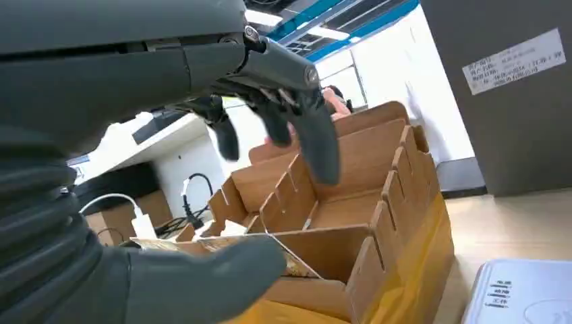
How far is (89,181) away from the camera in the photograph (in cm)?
93.2

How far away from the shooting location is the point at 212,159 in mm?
783

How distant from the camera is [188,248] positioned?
9.71 inches
